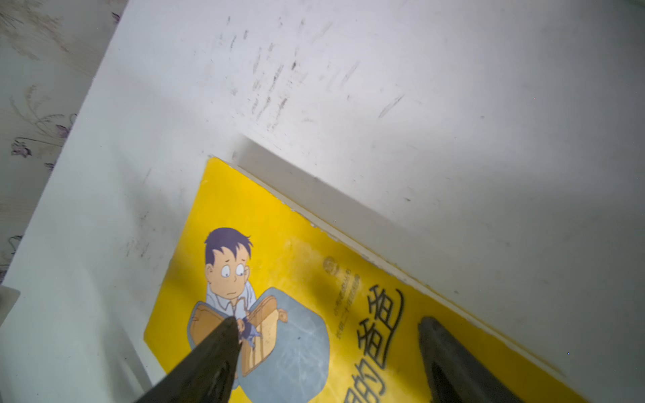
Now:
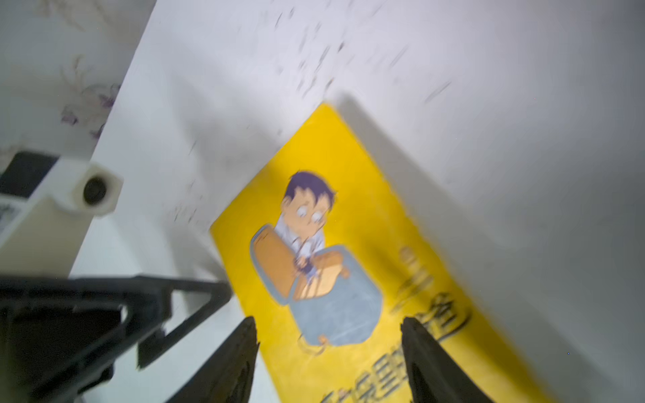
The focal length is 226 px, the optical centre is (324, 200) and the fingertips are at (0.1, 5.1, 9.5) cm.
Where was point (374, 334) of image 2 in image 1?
[331, 371]
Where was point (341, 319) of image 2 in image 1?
[295, 373]
